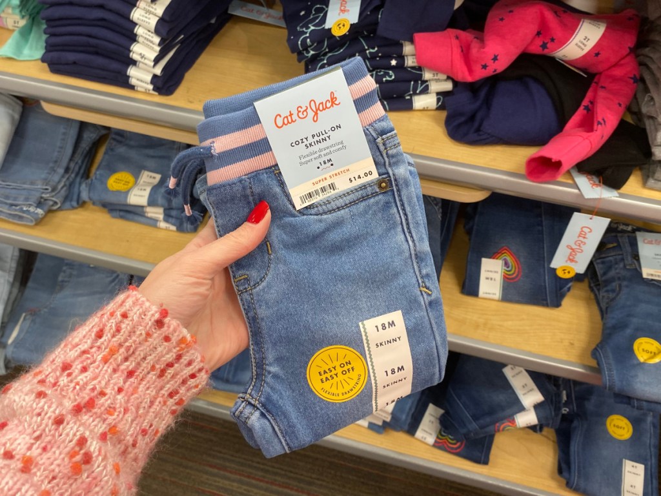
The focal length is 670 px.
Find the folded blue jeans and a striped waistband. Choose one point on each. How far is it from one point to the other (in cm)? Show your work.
Folded blue jeans: pixel (345, 288), depth: about 41.6 cm
Striped waistband: pixel (252, 138), depth: about 39.0 cm
Gap across the image: about 10.4 cm
Depth gap = 41.6 - 39.0 = 2.6 cm
Distance = sqrt(gap across the image^2 + depth gap^2) = sqrt(10.4^2 + 2.6^2) = 10.7 cm
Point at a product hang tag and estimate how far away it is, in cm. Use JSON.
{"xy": [317, 137], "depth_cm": 39.3}
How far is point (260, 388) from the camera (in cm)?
42.1
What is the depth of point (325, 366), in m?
0.419
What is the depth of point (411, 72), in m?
0.467
